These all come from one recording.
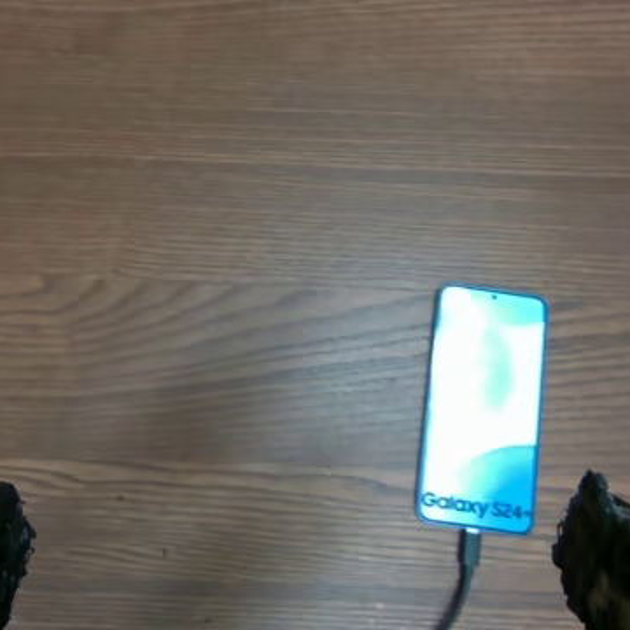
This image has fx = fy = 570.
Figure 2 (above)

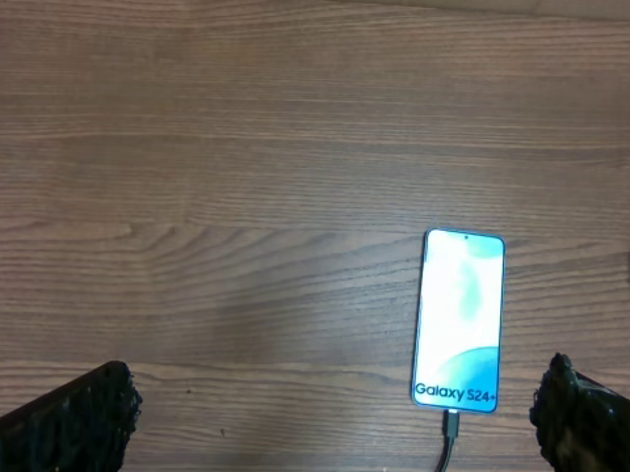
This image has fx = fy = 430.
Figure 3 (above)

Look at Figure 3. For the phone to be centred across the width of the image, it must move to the left.
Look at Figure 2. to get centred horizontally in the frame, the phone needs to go left.
